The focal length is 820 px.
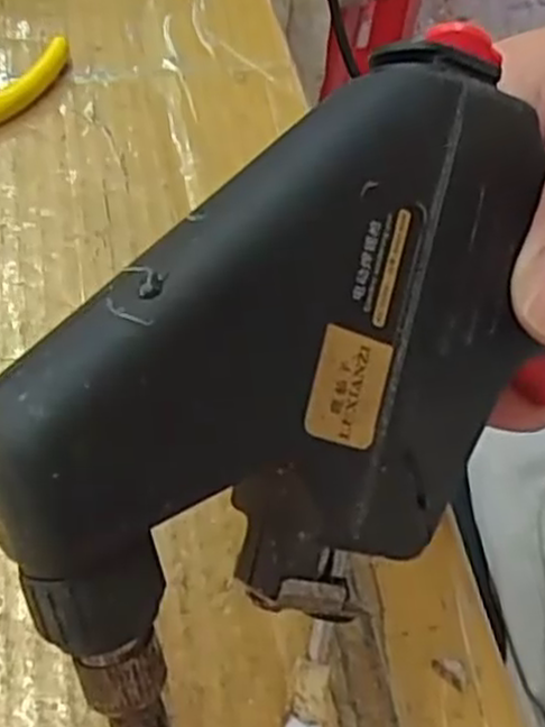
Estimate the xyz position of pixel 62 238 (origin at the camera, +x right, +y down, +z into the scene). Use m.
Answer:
(-0.060, -0.036, 0.226)

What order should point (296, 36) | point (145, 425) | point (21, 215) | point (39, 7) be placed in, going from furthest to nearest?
point (296, 36) → point (39, 7) → point (21, 215) → point (145, 425)

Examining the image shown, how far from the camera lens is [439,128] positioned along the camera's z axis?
137mm

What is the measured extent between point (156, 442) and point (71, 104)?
175mm

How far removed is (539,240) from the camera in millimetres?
146

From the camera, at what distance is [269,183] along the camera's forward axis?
0.124 m

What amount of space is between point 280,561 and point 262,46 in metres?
0.199

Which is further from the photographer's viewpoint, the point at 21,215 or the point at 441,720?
the point at 21,215

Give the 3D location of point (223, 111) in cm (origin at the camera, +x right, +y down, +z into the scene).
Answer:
(-1.6, -8.1, 26.0)

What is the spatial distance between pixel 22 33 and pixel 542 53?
175 mm

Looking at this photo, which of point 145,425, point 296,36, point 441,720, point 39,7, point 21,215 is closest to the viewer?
point 145,425

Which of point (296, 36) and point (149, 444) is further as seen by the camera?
point (296, 36)

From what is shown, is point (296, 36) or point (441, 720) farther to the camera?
point (296, 36)

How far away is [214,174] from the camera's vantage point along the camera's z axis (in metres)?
0.246

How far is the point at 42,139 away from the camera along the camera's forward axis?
0.243m

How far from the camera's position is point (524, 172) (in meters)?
0.149

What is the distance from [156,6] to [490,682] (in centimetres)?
23.3

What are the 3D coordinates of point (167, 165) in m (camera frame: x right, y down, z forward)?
(-0.032, -0.061, 0.246)

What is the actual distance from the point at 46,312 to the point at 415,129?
116 mm

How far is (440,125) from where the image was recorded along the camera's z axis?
0.137 m

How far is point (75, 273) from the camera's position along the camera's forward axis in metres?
0.220

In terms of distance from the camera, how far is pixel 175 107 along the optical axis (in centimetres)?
25.7
